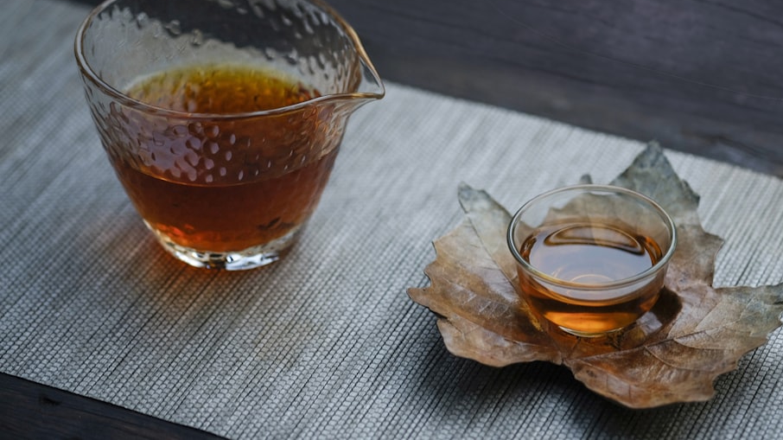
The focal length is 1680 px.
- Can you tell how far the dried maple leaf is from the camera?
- Maybe 515 mm.
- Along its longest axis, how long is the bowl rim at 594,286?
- It's about 52 mm long.
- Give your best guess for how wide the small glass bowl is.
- Maybe 50 mm.
